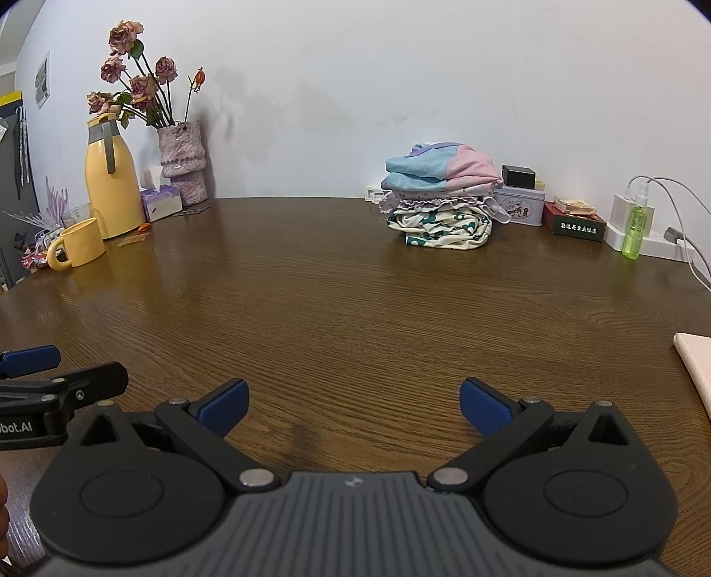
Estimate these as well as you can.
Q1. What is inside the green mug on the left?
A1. The mug on the left is yellow, not green, and its contents can't be seen.

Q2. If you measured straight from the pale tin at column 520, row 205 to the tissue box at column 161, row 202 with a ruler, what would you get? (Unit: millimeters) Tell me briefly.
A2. Somewhere around 798 mm.

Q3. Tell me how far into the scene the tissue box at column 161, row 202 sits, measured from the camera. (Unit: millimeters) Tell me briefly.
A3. About 701 mm from the camera.

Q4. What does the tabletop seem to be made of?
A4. It seems to be made of dark brown wood.

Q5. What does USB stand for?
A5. Universal Serial Bus

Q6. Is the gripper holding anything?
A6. No, there is nothing between its jaws.

